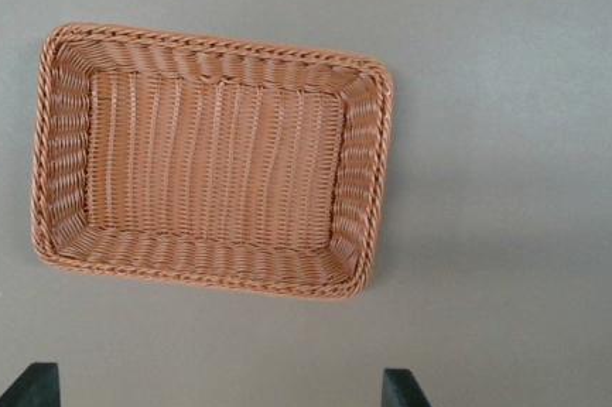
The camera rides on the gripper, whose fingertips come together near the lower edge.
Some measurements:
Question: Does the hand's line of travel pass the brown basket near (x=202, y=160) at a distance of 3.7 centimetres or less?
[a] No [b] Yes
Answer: [a]

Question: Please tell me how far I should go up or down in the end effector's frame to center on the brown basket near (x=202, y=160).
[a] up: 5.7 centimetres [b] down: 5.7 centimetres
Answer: [a]

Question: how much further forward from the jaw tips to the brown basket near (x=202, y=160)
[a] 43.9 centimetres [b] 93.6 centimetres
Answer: [a]

